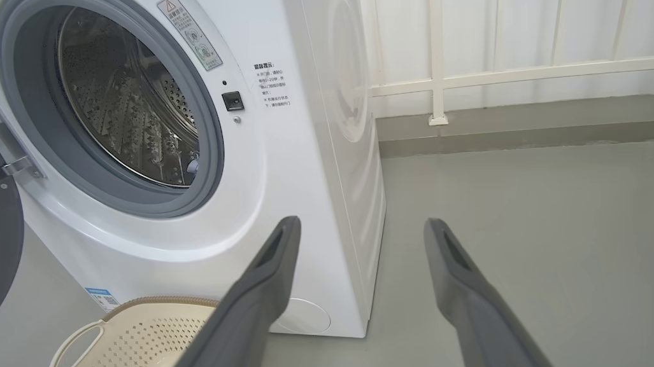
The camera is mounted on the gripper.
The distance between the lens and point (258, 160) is 40.3 cm.
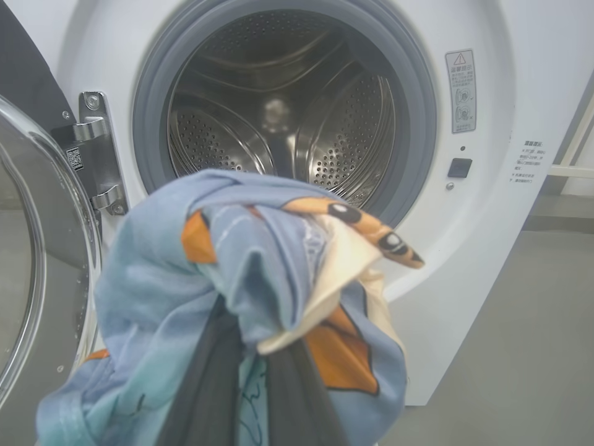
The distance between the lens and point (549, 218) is 127.1 cm.
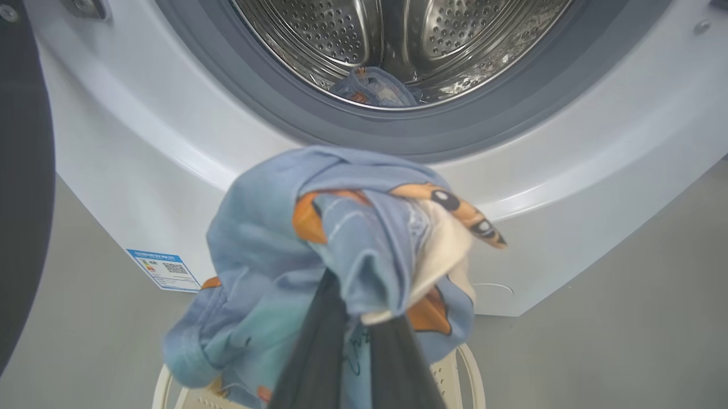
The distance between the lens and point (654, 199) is 25.5 cm.
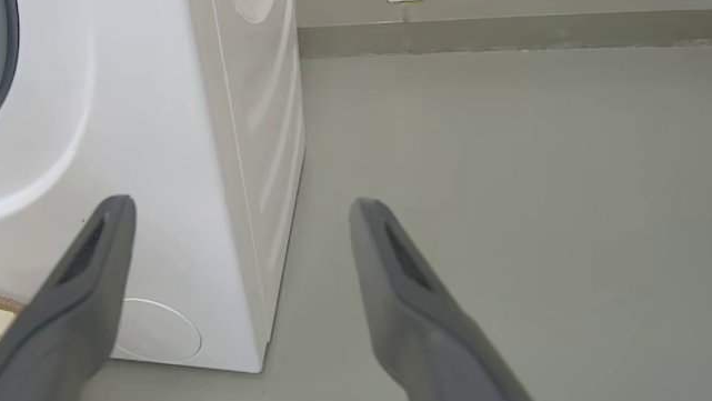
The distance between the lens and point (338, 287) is 66.4 cm.
